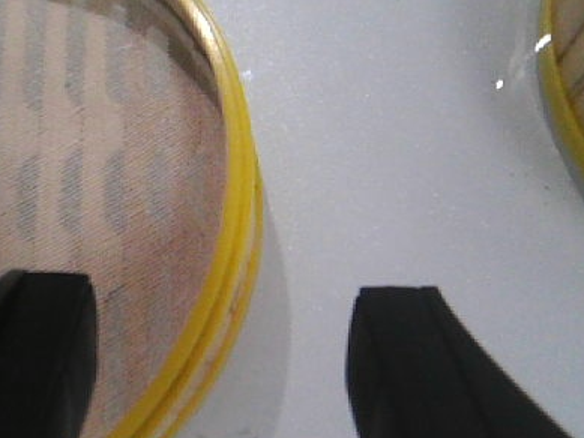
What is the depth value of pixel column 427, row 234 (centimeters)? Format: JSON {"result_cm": 28.2}
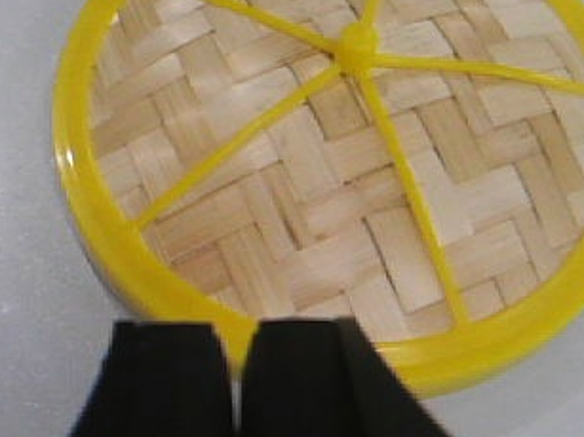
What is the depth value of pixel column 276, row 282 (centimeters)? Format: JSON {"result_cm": 30.4}
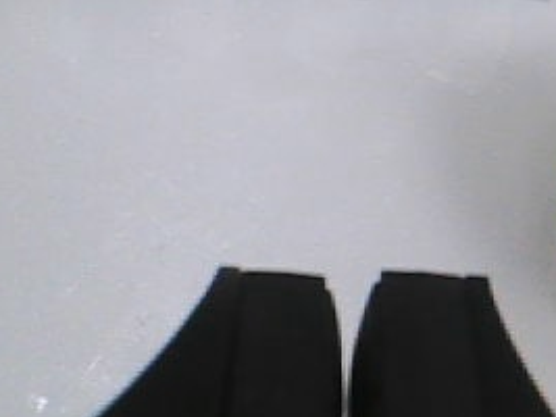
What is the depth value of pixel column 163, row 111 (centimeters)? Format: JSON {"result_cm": 57.8}
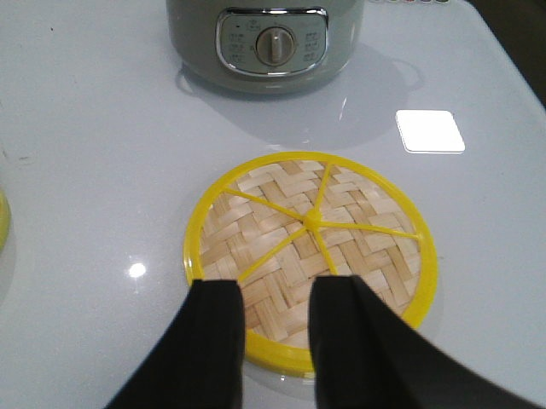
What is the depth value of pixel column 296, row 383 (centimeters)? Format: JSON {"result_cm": 30.8}
